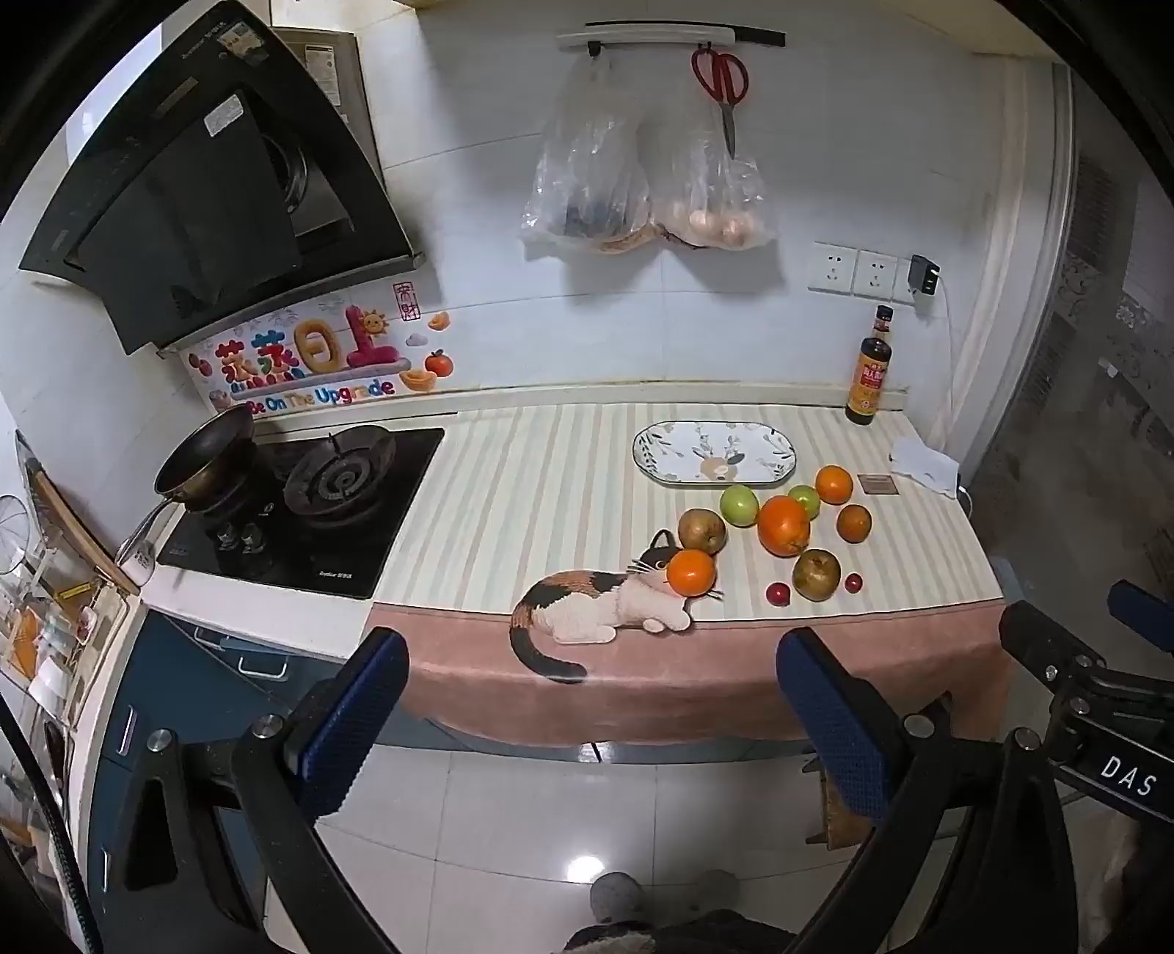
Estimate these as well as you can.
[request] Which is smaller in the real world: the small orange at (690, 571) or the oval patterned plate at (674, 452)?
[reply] the small orange
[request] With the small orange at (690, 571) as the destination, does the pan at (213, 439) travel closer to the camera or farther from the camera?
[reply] closer
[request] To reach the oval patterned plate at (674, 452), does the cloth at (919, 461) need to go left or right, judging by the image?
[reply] left
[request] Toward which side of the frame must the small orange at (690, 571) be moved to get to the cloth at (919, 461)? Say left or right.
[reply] right
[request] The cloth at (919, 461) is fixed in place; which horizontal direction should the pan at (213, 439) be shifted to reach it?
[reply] right
